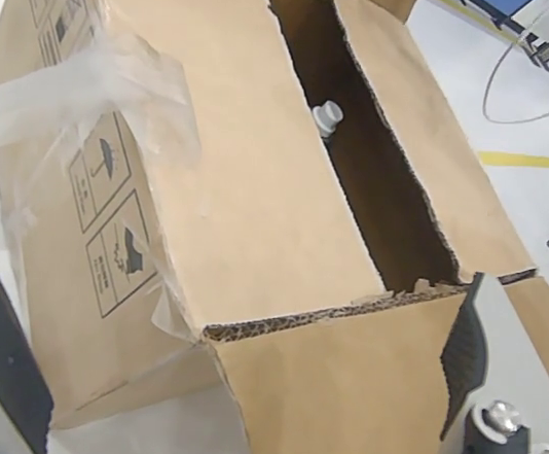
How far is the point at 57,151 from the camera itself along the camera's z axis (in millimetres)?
221

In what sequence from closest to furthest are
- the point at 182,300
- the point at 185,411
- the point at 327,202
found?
the point at 182,300 < the point at 327,202 < the point at 185,411

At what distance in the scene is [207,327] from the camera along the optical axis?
155 millimetres

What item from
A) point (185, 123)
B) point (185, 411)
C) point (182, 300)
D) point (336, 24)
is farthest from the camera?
point (336, 24)

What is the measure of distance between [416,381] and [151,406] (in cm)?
16.5

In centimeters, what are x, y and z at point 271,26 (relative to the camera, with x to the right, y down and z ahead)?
(-0.1, -10.7, 26.7)

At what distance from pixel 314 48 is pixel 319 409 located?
280 mm

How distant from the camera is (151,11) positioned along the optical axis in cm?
21.1

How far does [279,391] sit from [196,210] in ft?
0.226

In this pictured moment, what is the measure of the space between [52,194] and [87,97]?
0.081m

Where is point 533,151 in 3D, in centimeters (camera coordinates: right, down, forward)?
(178.4, -51.7, 355.4)

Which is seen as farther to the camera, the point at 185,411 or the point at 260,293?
the point at 185,411

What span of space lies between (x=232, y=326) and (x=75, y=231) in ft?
0.300

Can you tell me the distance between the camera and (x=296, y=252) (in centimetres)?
19.8

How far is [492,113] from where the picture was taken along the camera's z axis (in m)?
3.396

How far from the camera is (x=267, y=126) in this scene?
22.4 cm

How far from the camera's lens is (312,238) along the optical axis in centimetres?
20.8

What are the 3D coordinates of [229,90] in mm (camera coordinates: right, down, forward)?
(-20, -60, 218)

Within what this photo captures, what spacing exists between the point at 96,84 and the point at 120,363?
0.102 metres

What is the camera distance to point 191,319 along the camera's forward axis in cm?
15.2

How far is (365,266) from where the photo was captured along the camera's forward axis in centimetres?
22.5

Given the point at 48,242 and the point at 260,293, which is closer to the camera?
the point at 260,293

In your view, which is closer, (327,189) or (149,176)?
(149,176)
